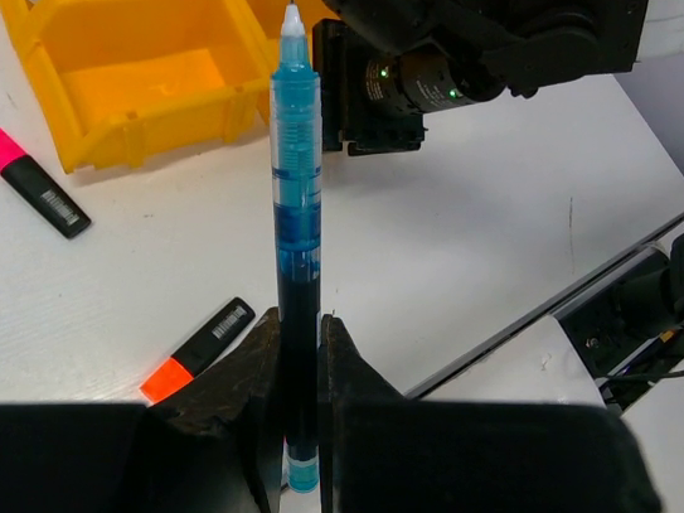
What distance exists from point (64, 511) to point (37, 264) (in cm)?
41.0

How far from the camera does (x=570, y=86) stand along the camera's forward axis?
673 millimetres

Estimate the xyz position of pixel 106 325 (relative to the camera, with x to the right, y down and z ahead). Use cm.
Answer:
(-18.3, 5.4, 37.6)

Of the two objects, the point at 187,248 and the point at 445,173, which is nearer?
the point at 187,248

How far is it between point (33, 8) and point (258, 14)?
0.19 meters

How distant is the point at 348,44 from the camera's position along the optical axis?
0.37 m

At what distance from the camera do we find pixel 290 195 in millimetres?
95

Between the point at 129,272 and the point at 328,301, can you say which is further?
the point at 328,301

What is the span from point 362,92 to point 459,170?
0.21m

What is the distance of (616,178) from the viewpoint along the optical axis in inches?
25.23

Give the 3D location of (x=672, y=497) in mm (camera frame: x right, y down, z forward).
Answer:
(333, 243, 500)

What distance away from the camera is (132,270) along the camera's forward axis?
39.8cm

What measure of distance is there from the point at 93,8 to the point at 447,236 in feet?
1.24

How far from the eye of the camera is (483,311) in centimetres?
49.9

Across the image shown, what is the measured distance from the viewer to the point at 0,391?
1.107 feet

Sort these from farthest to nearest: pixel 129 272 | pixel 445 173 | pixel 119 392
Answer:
pixel 445 173, pixel 129 272, pixel 119 392

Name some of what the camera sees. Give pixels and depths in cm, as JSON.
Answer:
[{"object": "pen", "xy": [296, 188], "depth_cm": 9.4}]

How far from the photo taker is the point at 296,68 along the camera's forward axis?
85 millimetres
